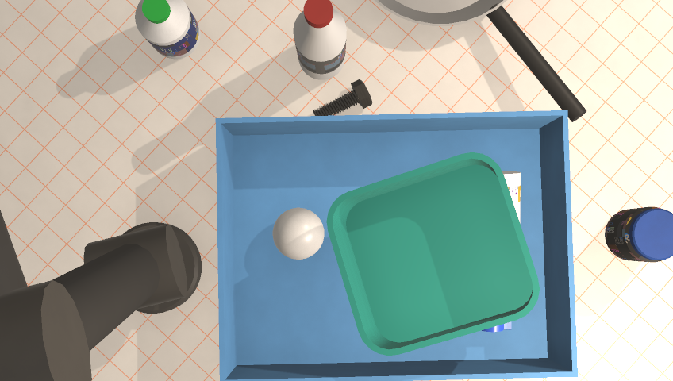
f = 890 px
- Compute the norm of the vector from the bin seen at [432, 255] to the bottle seen at [320, 40]. Report lengths in cm. Round it. Reply in plain English.
- The direct distance between the bin seen at [432, 255] and the bottle seen at [320, 40] works out to 27cm.
- What's the depth to the bolt seen at [347, 100], in cm? Round it. Reply in plain English.
- The bolt seen at [347, 100] is at a depth of 111cm.
- How far away does the bottle seen at [320, 40] sit from the point where this was shot, in cm? Round it. Reply in plain English.
- Seen from the camera, the bottle seen at [320, 40] lies at a depth of 96cm.
- How far is the spot at pixel [142, 252] from where the picture was taken, in cm? Round it. Reply in plain English.
- The spot at pixel [142, 252] sits 94cm from the camera.
- Q: distance between the spot at pixel [510, 312] and the spot at pixel [142, 252], in cm? Round it. Reply in plain English.
- Measured in 3D, the distance from the spot at pixel [510, 312] to the spot at pixel [142, 252] is 40cm.
- Taking 50cm as the threshold, is the jar seen at [640, 234] beyond it from the camera?
- Yes.
- Please compute the straight-line distance between the bolt seen at [347, 100] and the jar seen at [640, 234]. Report lengths in cm. Round it. Reply in plain English.
- The Euclidean distance from the bolt seen at [347, 100] to the jar seen at [640, 234] measures 38cm.
